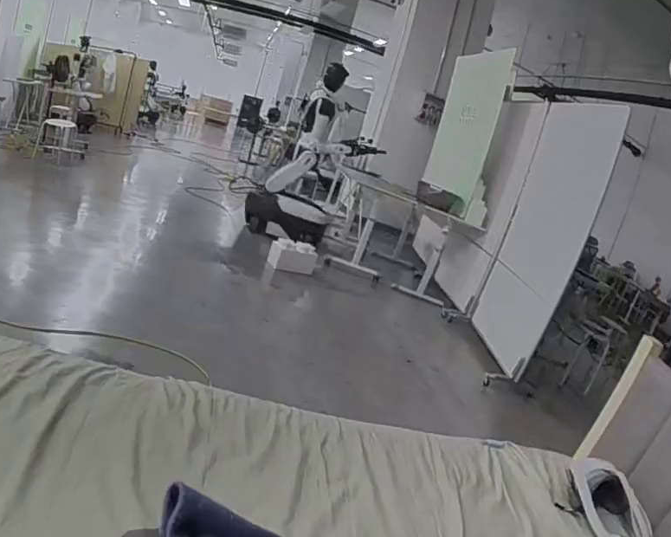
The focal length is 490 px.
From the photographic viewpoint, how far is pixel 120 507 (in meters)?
0.563

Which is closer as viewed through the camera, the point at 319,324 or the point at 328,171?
the point at 319,324

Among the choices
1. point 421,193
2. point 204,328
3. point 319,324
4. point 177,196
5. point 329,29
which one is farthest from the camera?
point 329,29

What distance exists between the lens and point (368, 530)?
726 millimetres

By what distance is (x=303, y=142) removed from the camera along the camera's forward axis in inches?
159.67

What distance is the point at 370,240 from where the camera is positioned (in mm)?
5224

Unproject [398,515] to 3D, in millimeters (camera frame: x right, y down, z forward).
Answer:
(132, 415, 789)

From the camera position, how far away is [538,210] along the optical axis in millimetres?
3248

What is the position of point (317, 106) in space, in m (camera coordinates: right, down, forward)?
(-0.093, -1.298, 3.904)

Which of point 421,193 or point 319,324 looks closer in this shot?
point 319,324

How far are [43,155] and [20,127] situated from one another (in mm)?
1028

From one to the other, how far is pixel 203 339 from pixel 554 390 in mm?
2594

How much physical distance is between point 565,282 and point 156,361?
7.472 feet

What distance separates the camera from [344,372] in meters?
2.364

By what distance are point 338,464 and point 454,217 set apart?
325.5 centimetres

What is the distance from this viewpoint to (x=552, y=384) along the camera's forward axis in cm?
345.2

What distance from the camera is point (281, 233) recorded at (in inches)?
156.90

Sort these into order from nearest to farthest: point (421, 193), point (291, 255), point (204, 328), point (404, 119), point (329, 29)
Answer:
point (204, 328) → point (291, 255) → point (421, 193) → point (404, 119) → point (329, 29)

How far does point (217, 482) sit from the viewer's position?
69.5cm

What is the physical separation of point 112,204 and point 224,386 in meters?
2.414

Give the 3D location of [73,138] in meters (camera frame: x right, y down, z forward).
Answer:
(-2.891, -1.589, 4.961)

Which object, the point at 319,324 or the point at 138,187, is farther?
the point at 138,187

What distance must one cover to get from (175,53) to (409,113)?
10.710ft
